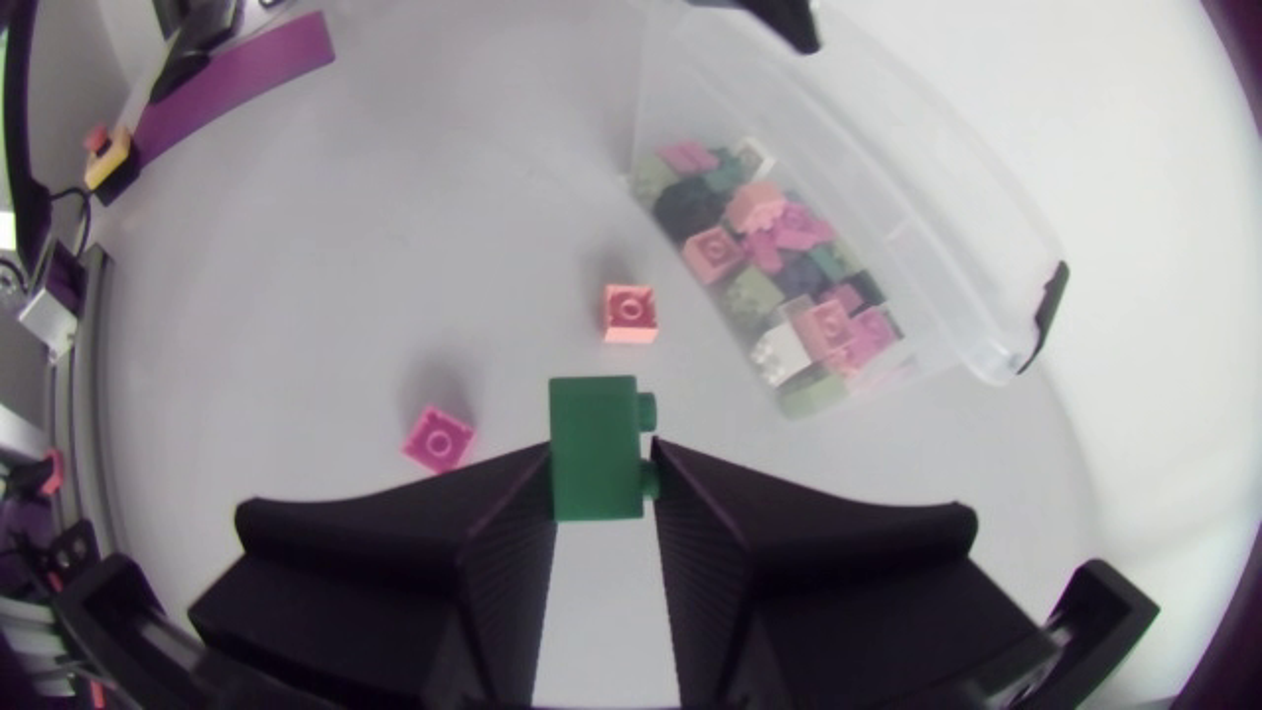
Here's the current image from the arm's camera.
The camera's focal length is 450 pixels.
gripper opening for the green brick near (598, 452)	0.020 m
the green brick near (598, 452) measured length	0.032 m
